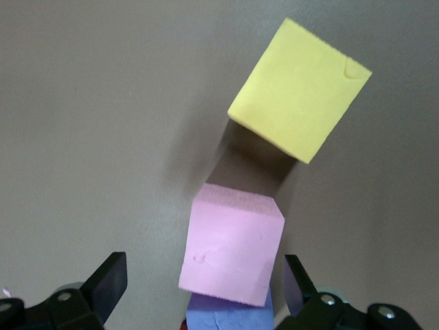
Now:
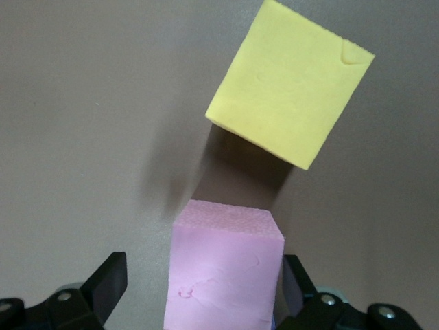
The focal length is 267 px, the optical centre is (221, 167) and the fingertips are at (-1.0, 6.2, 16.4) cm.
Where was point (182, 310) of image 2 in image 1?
[195, 272]
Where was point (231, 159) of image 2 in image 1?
[244, 151]
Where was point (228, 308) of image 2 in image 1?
[234, 273]
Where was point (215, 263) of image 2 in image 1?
[225, 235]
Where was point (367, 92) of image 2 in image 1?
[367, 101]
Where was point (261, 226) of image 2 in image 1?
[266, 208]
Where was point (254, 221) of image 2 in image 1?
[259, 204]
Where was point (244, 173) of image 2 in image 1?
[254, 164]
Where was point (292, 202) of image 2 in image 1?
[294, 192]
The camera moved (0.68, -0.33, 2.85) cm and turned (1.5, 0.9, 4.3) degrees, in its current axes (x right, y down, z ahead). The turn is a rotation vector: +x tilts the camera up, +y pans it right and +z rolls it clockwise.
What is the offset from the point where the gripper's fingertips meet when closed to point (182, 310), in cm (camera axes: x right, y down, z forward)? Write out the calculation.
In image 1: (195, 272)
Lens distortion: small
With the camera's turn undone = (195, 272) rotated by (-1.5, -0.9, -4.3) degrees = (199, 282)
Parallax in y = 282 − 310 = -28 px
Pixels from centre = 282 − 167 = 115 px
Depth = (focal length × move down − pixels from centre × move ahead) ÷ parallax = (267 × (-0.33) − 115 × 2.85) ÷ (-28) = (-88.11 − 327.75) ÷ (-28) = -415.86 ÷ (-28) = 14.9 cm
Right of the camera = (x − centre x) × depth ÷ focal length = (182 − 221) × 14.9 ÷ 267 = -2.2 cm
Down from the camera = (y − centre y) × depth ÷ focal length = (310 − 167) × 14.9 ÷ 267 = 8.0 cm
Offset = (right, down, depth) − fingertips = (-2.2, 8.0, 14.9) − (-1.0, 6.2, 16.4) = (-1.2, 1.8, -1.5) cm
Between the fingers? maybe
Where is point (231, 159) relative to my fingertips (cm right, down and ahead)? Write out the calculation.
In image 1: (244, 151)
Lens distortion: small
With the camera's turn undone = (244, 151) rotated by (-1.5, -0.9, -4.3) degrees = (239, 156)
Parallax in x = 239 − 231 = 8 px, too small to triangulate
Estimated depth ≈ 19.5 cm
Right of the camera = (x − centre x) × depth ÷ focal length = (231 − 221) × 19.5 ÷ 267 = 0.7 cm
Down from the camera = (y − centre y) × depth ÷ focal length = (159 − 167) × 19.5 ÷ 267 = -0.6 cm
Offset = (right, down, depth) − fingertips = (0.7, -0.6, 19.5) − (-1.0, 6.2, 16.4) = (1.7, -6.8, 3.1) cm
Between the fingers? no
